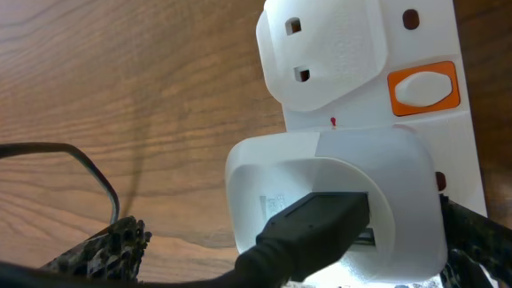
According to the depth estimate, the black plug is 53mm from the camera.
